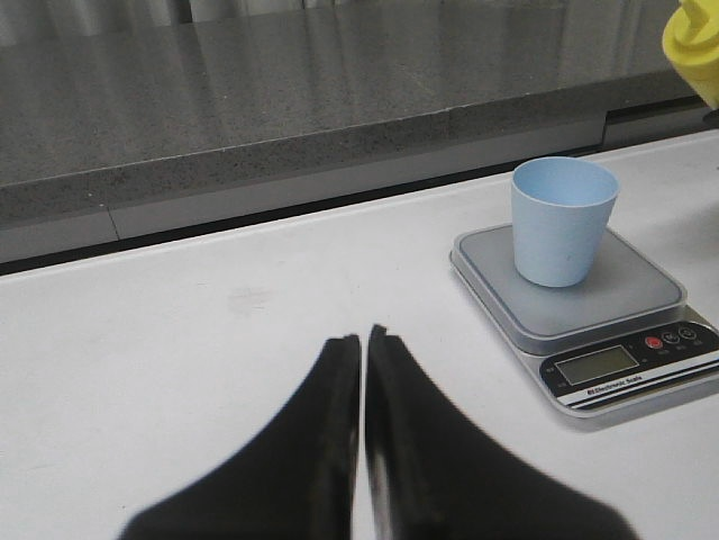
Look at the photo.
Input: If the robot picked up the cup, would it need to carry it left or right to reach the yellow bottle?
(1) right
(2) left
Output: (1)
Input: How should the yellow bottle at pixel (x=693, y=46) be displaced, using the camera's left/right, up/down and forward/back directions, so that it sits where the scale at pixel (x=590, y=302) is?
(1) 0.06m to the right, 0.18m up and 0.03m forward
(2) 0.06m to the left, 0.18m up and 0.03m forward
(3) 0.06m to the left, 0.18m down and 0.03m forward
(4) 0.06m to the right, 0.18m down and 0.03m forward
Output: (3)
Input: In the picture, does the path from the scale at pixel (x=590, y=302) to the cup go down or up?
(1) down
(2) up
Output: (2)
